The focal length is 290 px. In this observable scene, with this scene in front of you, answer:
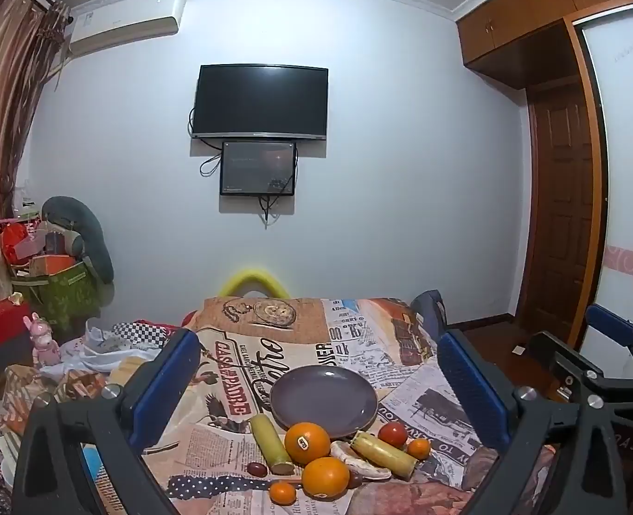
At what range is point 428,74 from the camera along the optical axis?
1.54m

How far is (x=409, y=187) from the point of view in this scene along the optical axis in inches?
65.57

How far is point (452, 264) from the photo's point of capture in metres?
1.84

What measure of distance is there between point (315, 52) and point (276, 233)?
1.13 m

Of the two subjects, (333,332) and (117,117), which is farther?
(117,117)

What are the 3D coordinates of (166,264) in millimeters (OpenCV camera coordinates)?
(-859, 42, 1474)

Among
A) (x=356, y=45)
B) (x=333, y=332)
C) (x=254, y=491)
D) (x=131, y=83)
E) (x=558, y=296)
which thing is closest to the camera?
(x=254, y=491)

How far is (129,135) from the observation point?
1.28 m

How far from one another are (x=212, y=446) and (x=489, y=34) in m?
2.35

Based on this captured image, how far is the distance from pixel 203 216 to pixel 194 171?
0.26 metres

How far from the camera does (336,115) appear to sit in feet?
4.91

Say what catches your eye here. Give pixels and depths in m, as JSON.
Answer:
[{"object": "TV", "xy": [262, 102], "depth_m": 1.337}, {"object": "newspaper-print cloth", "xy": [430, 395], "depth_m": 0.497}, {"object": "peeled segment", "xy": [360, 460], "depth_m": 0.321}, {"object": "empty grey plate", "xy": [324, 396], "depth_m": 0.495}, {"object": "red tomato", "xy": [392, 433], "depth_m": 0.372}]

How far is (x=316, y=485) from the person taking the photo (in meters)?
0.27

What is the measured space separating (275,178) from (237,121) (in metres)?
0.37

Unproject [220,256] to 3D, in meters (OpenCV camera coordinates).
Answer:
(-0.533, -0.003, 1.533)

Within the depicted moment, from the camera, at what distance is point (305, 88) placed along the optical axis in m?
1.36

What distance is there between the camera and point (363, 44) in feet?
4.67

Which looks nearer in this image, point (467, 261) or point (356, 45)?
point (356, 45)
